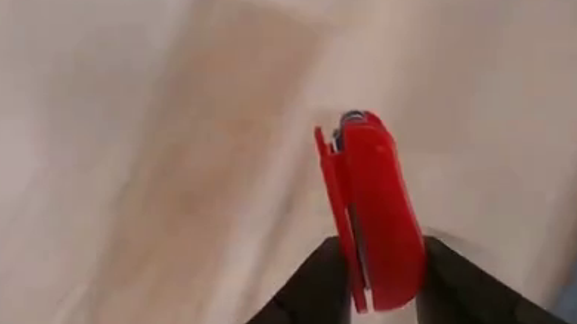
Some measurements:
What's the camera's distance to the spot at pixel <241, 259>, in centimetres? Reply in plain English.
The depth of the spot at pixel <241, 259> is 15 centimetres.

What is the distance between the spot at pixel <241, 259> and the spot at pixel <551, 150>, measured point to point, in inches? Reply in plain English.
Between the spot at pixel <241, 259> and the spot at pixel <551, 150>, the distance is 4 inches.

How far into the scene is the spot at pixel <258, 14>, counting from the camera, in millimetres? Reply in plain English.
The spot at pixel <258, 14> lies at roughly 137 millimetres from the camera.

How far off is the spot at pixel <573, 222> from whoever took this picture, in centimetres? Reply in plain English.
From the lens, the spot at pixel <573, 222> is about 16 centimetres away.

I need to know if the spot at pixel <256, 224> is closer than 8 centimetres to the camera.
Nope.

